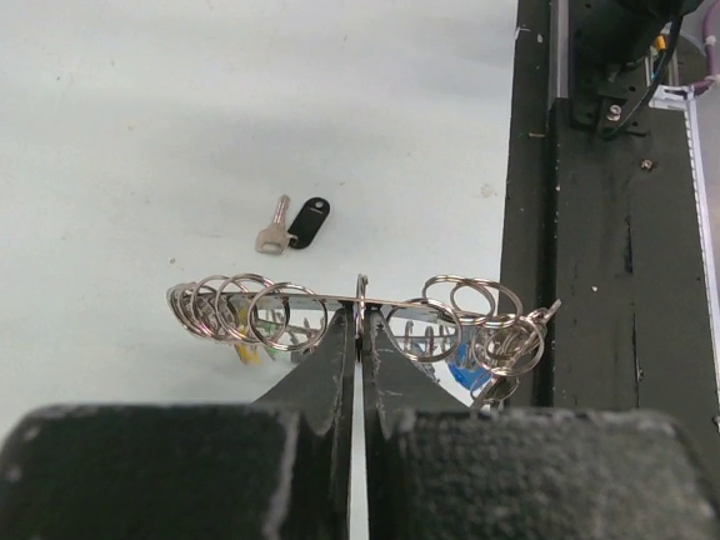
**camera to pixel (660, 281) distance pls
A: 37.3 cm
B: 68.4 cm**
A: 37.3 cm

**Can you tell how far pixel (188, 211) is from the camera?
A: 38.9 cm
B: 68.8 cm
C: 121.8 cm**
A: 38.9 cm

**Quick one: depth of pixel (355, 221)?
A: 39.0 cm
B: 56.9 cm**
A: 39.0 cm

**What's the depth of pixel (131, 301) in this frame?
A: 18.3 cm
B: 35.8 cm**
B: 35.8 cm

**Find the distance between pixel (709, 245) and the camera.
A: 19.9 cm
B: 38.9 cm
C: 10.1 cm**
B: 38.9 cm

